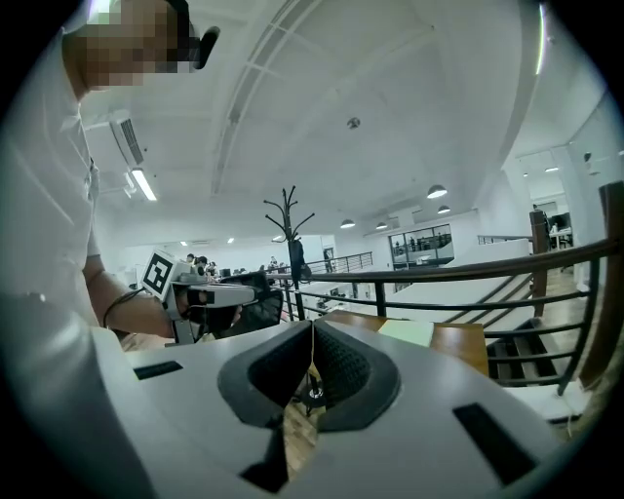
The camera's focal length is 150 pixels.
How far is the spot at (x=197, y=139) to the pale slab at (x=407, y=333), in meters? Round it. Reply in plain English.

~3.6 metres

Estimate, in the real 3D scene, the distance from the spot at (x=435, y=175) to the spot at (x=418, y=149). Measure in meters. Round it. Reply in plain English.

It's about 1.9 metres.

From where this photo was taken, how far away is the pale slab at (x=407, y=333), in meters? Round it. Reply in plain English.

Maybe 0.6 metres.

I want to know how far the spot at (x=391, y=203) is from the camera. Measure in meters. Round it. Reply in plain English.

Roughly 6.2 metres.

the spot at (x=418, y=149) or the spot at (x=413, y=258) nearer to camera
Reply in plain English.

Should be the spot at (x=418, y=149).

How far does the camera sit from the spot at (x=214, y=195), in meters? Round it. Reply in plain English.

Somewhere near 3.7 metres.

